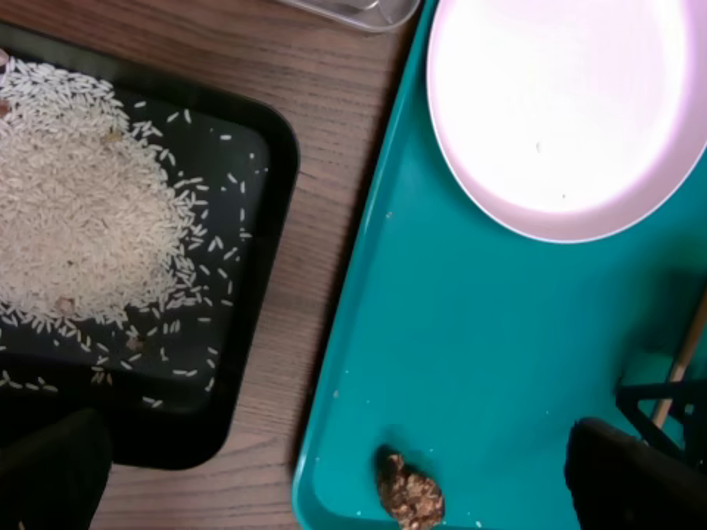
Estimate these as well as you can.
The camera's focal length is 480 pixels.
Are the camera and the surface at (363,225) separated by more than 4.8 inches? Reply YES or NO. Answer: YES
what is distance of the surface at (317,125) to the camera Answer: about 10.2 inches
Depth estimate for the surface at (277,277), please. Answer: about 10.7 inches
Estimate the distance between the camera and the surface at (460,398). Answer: about 12.3 inches
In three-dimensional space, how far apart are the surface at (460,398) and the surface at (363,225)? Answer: about 5.3 inches
